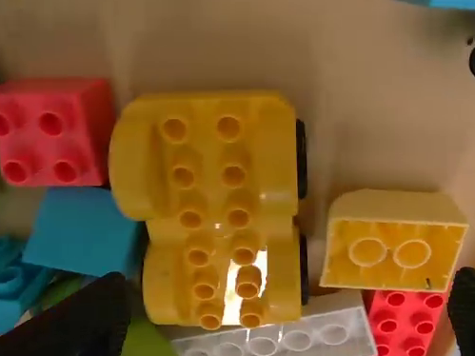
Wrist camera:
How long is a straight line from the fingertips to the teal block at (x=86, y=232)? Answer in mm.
76 millimetres
